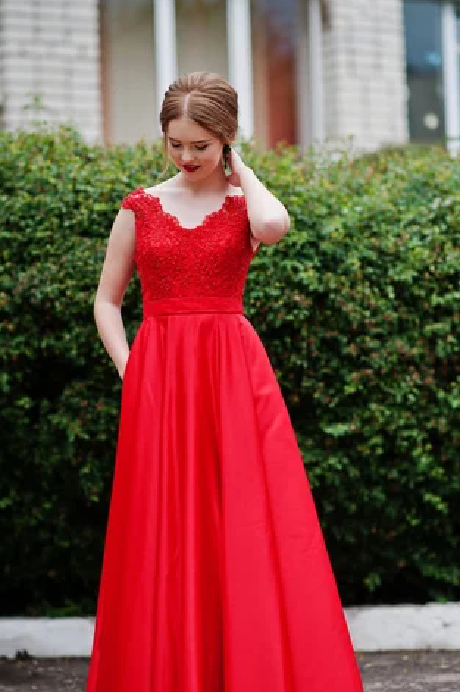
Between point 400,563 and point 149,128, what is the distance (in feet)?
19.1

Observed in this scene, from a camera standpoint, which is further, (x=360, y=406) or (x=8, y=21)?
(x=8, y=21)

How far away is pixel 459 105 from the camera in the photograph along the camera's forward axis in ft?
41.0

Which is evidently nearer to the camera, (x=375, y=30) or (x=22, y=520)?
(x=22, y=520)

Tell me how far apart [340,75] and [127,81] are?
1925 millimetres

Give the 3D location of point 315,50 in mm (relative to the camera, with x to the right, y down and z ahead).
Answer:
(763, -2642, 11900)

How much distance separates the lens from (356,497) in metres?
6.12

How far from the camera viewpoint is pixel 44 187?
5963 millimetres

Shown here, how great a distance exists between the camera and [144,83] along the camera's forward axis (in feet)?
36.8

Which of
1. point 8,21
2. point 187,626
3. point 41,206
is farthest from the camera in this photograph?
point 8,21

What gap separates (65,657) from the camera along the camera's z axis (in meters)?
6.11

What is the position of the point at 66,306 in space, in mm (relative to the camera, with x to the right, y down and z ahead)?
(-714, -173, 5797)

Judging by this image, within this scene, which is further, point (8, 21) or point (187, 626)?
point (8, 21)

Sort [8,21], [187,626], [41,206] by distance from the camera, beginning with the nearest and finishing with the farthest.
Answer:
[187,626]
[41,206]
[8,21]

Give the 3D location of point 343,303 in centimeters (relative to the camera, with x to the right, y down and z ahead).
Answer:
(50, -19, 591)

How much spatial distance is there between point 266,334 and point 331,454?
2.06ft

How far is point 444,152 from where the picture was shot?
22.5 ft

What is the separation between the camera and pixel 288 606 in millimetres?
3986

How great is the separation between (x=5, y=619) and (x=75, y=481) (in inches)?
30.0

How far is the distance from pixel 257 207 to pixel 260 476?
2.72 ft

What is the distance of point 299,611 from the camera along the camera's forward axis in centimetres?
399

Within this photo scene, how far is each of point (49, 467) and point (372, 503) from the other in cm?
151

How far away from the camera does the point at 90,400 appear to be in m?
5.88
